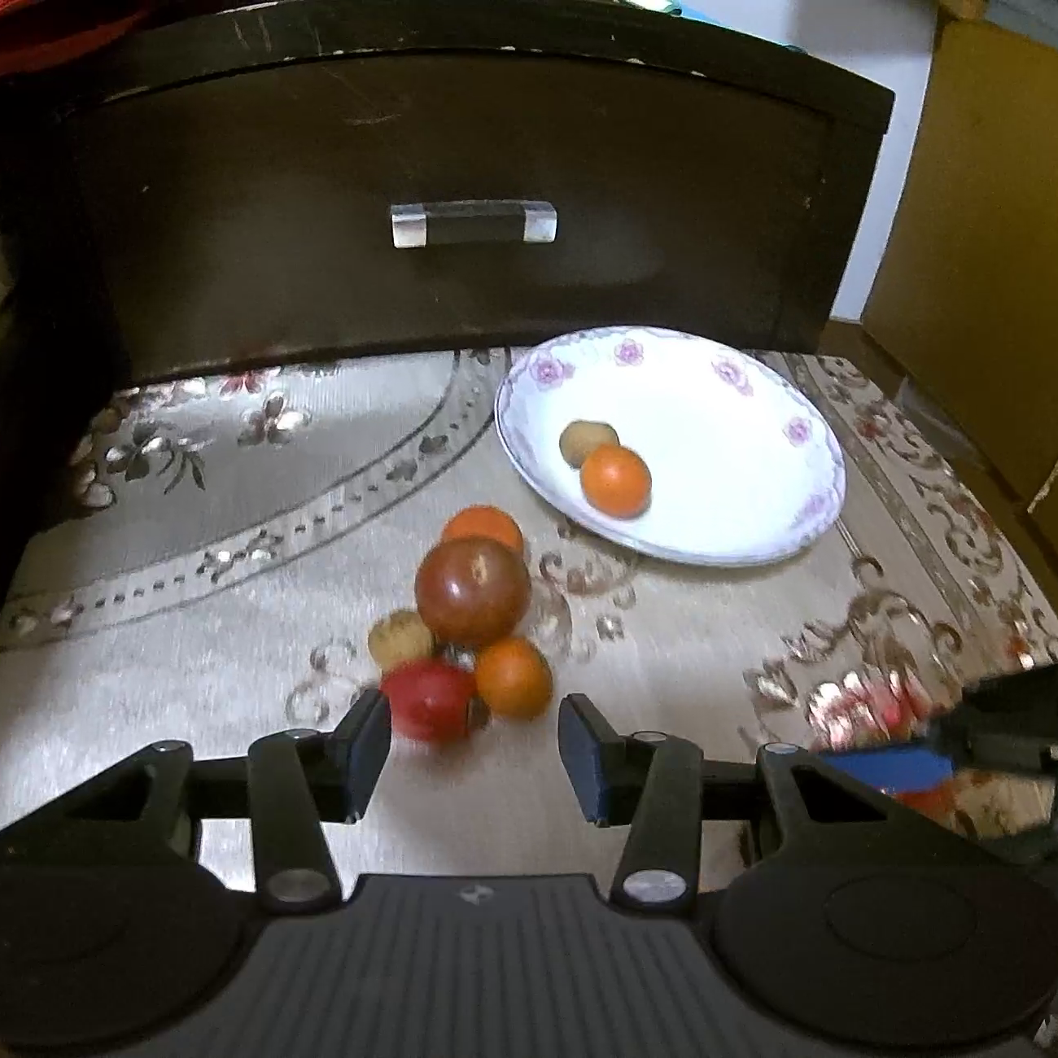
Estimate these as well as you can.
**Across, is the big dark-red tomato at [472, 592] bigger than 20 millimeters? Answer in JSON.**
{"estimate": true}

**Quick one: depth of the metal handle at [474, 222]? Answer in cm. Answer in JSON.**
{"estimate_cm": 28.4}

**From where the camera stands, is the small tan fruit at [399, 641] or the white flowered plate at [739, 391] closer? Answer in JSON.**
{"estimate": "small tan fruit"}

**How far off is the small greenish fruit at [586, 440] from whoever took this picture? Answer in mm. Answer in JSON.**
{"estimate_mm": 276}

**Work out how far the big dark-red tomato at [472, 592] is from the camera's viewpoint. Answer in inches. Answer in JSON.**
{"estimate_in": 8.0}

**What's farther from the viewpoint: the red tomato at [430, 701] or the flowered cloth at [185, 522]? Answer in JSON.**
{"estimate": "flowered cloth"}

